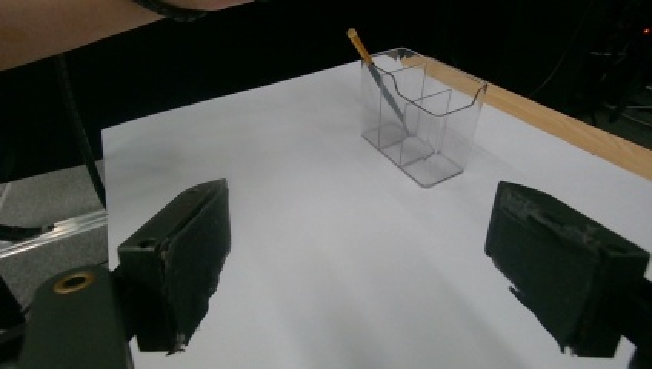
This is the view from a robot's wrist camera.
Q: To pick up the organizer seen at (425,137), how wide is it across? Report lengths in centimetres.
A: 12.8 centimetres
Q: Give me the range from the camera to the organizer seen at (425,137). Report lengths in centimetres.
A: 31.6 centimetres
